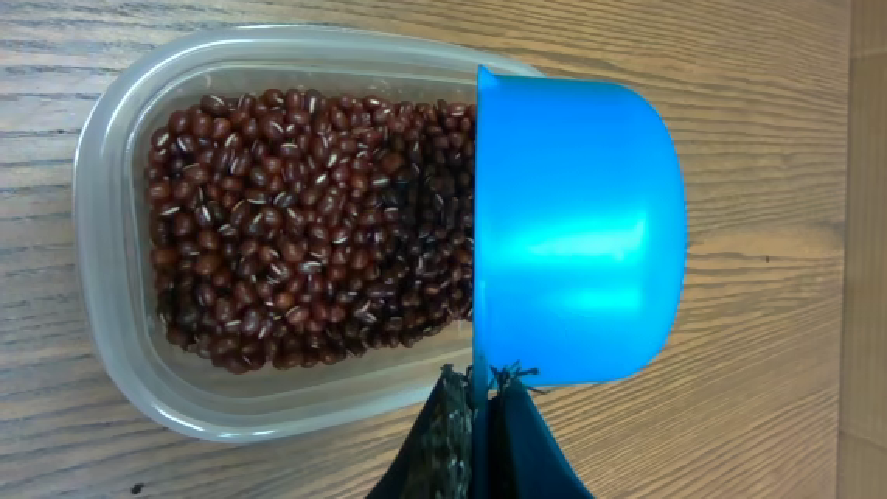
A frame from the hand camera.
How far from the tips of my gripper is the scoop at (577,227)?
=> 37 mm
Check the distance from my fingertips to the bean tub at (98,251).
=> 101 mm
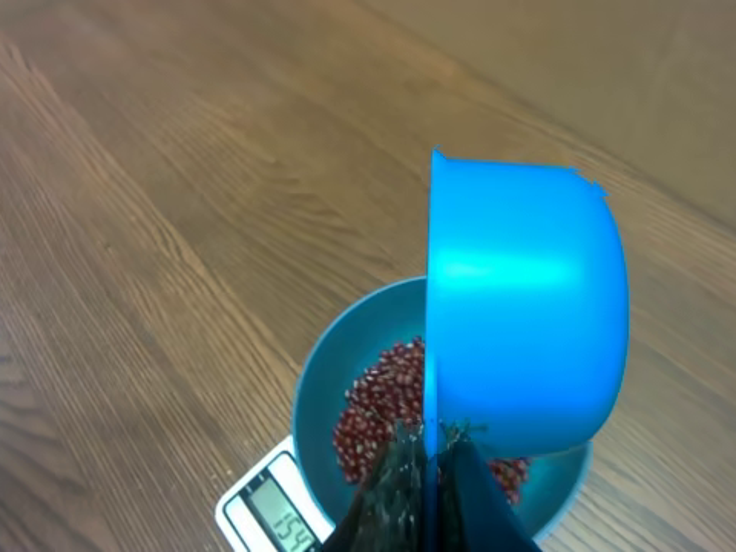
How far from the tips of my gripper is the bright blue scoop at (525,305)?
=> 35 mm
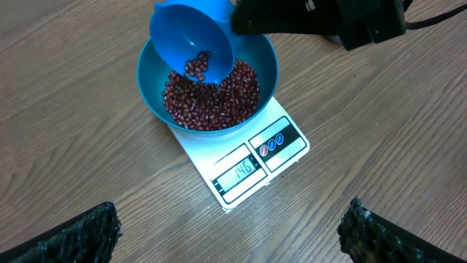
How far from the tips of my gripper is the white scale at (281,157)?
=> 247 mm
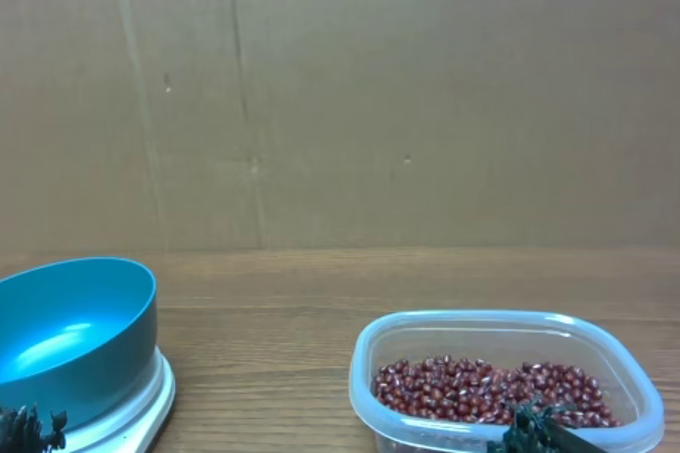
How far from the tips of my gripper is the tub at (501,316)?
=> 279 mm
